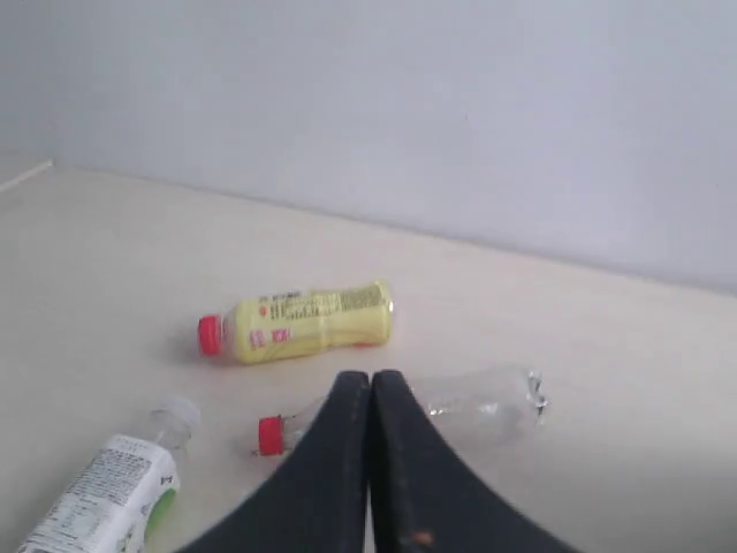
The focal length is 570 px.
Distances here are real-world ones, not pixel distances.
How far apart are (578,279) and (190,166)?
0.58m

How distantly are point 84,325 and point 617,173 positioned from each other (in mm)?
623

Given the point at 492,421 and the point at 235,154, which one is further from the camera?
the point at 235,154

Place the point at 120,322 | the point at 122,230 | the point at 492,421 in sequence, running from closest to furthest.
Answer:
the point at 492,421, the point at 120,322, the point at 122,230

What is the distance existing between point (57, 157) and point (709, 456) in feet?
3.37

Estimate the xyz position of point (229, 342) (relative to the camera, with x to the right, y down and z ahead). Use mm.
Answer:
(-136, 87, 563)

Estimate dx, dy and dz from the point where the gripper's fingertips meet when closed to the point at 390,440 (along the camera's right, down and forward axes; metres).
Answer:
(0.002, -0.005, -0.032)

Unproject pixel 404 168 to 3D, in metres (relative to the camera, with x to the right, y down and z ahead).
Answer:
(0.049, -0.110, 0.731)

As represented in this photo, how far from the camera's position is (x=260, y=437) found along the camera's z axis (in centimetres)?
46.6

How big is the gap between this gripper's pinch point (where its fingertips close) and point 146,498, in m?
0.37

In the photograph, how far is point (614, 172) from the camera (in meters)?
0.63

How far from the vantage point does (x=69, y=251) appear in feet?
2.56

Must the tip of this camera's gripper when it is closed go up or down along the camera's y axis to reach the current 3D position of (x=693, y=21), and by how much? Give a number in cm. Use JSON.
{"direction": "up", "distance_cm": 24.6}

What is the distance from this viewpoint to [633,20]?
1.770 feet

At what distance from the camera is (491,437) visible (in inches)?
20.05

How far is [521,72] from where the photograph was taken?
23.89 inches

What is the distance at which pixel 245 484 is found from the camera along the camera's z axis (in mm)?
479

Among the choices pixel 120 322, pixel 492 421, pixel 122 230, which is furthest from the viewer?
pixel 122 230

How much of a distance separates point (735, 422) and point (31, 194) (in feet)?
3.25

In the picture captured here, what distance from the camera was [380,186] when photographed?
0.76 metres

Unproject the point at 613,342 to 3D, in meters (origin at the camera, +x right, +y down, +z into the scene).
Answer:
(0.259, 0.093, 0.601)

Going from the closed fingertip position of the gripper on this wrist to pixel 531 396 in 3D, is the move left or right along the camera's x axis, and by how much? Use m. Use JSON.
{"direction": "right", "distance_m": 0.153}

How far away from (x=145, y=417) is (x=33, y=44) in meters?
0.64

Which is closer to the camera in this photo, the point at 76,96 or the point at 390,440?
the point at 390,440

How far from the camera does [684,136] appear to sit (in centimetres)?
58.2

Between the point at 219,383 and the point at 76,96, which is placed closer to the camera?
the point at 219,383

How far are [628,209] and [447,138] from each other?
0.22 meters
